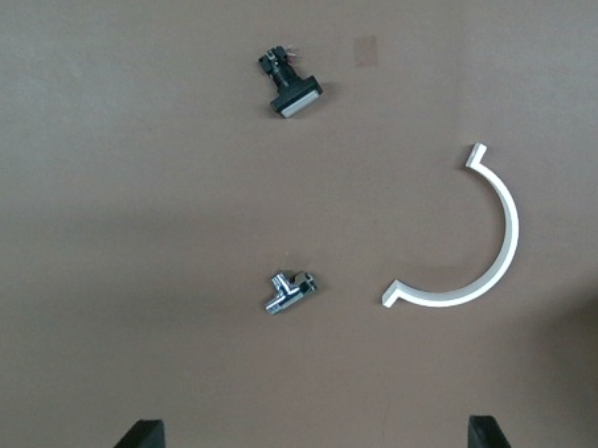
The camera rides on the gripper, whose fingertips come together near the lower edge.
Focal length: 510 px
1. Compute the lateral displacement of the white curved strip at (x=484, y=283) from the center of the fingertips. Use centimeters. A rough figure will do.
15 cm right
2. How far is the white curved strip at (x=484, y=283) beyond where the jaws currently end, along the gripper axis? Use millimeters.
376 mm
